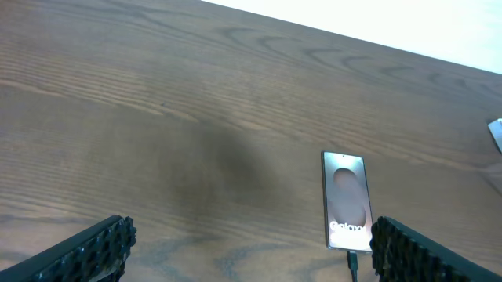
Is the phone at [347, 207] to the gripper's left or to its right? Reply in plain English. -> I'd say right.
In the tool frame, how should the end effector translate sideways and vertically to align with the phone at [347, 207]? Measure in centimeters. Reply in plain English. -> The gripper should go 15.1 centimeters to the right and 20.1 centimeters down.
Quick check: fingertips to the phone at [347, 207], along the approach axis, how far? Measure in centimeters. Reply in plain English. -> Estimated 24.5 centimeters.
